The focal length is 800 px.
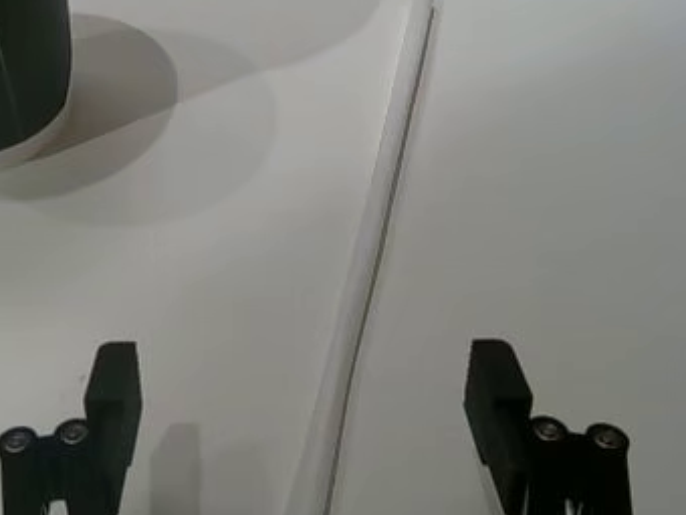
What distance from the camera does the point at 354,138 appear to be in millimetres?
272

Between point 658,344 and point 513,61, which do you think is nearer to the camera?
point 658,344

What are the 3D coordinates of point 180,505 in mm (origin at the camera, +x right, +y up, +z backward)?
(-40, -60, -194)

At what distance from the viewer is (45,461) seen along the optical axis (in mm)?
141

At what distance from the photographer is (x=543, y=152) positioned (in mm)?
272

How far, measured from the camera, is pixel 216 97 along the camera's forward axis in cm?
28.1

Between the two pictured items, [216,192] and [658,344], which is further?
[216,192]

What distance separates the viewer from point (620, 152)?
0.274 m

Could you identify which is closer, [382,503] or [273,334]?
[382,503]

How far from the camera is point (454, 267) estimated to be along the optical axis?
0.794ft

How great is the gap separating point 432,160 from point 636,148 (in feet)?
0.225

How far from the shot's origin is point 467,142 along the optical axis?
0.898 ft

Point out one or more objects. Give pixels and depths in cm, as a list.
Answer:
- straw (382, 202): 25.5 cm

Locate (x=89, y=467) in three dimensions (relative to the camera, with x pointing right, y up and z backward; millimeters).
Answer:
(-45, -38, -141)

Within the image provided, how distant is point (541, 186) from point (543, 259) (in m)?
0.029

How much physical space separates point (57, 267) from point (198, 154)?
61mm

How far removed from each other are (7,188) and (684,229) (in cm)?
21.5

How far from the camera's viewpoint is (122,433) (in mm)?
151
